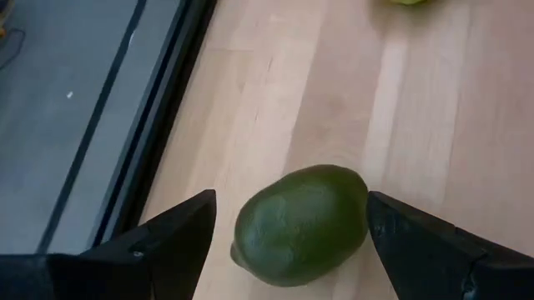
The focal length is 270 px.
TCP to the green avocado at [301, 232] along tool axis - 6 mm
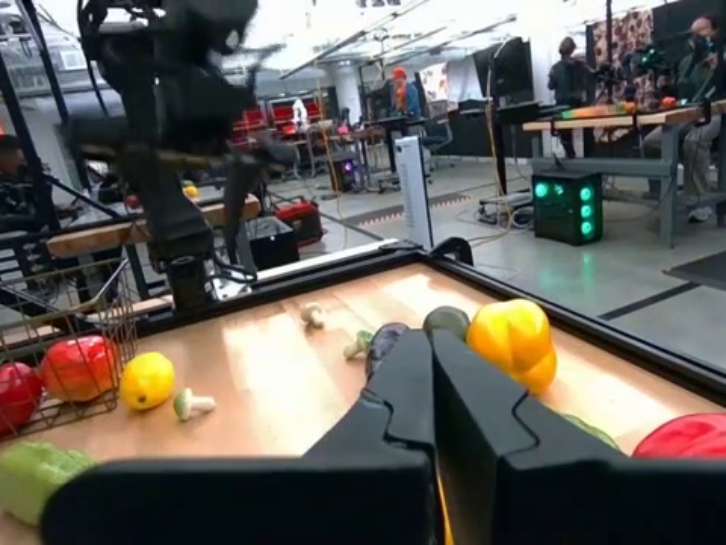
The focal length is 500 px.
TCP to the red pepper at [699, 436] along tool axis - 122 mm
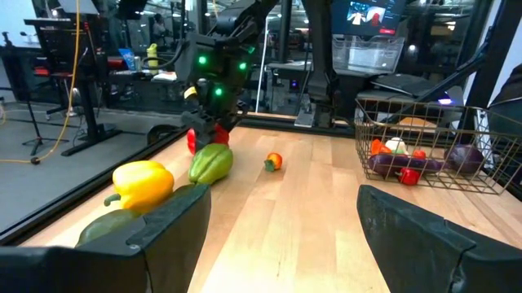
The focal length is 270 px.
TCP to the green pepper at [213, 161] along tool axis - 332 mm
